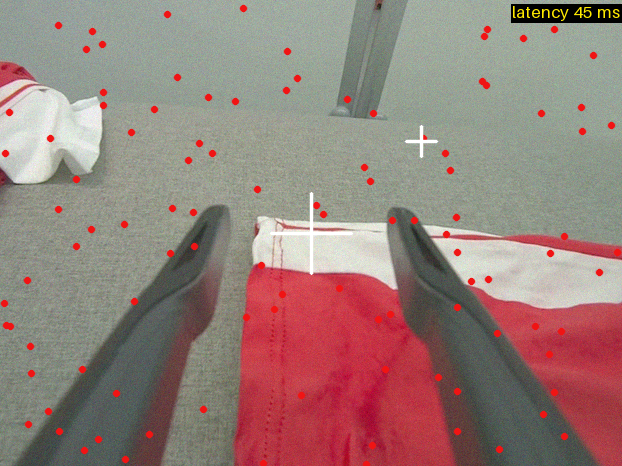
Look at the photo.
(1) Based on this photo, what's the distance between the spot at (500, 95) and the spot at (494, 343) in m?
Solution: 0.775 m.
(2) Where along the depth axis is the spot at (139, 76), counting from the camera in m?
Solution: 0.627 m.
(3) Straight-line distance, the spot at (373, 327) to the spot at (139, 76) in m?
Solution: 0.621 m.
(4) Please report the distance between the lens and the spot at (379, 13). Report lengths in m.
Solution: 0.603 m.
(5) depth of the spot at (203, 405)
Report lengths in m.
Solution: 0.173 m.
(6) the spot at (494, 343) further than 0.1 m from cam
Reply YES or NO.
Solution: NO.
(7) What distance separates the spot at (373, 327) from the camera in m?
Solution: 0.189 m.
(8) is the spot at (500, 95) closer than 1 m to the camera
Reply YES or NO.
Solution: YES.
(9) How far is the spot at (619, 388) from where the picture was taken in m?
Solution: 0.170 m.
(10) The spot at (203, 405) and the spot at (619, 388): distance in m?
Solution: 0.175 m.
